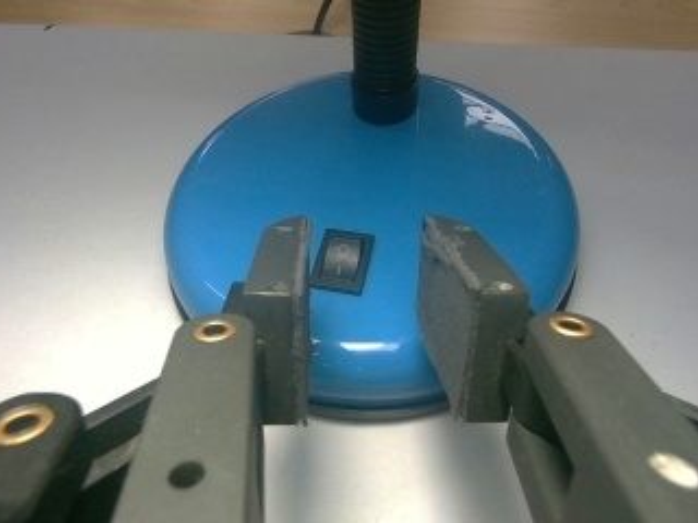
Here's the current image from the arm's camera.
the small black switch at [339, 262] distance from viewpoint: 0.138 m
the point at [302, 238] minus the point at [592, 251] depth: -0.075 m
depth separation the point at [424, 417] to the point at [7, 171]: 0.067 m
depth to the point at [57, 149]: 0.213 m
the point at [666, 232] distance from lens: 0.175 m
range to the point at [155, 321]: 0.159 m
